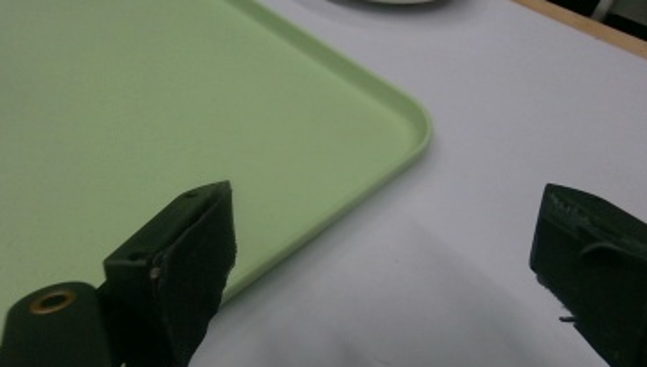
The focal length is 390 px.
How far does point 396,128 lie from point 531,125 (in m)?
0.093

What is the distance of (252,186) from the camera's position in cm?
19.2

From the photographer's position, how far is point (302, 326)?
5.87 inches

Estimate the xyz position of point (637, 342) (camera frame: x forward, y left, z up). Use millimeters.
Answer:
(62, -53, -27)

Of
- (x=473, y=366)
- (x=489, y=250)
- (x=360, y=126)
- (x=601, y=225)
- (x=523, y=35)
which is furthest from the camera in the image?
(x=523, y=35)

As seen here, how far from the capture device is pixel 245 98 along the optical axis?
0.777ft

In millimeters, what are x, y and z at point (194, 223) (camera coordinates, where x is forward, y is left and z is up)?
(76, 24, -8)

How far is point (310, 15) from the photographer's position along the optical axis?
0.320 meters

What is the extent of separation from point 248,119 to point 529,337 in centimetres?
17.4

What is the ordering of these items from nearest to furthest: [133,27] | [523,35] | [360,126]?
[360,126] < [133,27] < [523,35]

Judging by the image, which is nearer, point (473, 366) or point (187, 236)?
point (187, 236)

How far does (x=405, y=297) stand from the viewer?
0.523ft

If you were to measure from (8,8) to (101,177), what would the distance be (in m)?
0.193

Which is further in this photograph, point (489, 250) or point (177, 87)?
point (177, 87)

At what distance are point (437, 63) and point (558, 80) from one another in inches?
3.62

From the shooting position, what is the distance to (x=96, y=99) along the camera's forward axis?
22.7 cm

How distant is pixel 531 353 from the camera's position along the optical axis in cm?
14.7

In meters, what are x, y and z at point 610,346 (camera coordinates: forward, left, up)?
(0.068, -0.053, -0.030)

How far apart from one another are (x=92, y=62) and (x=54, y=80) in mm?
25

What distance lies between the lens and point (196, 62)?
25.9 cm

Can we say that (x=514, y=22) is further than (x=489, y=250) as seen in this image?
Yes

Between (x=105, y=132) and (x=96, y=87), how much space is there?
0.139 feet

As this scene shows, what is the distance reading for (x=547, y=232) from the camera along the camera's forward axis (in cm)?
8.3
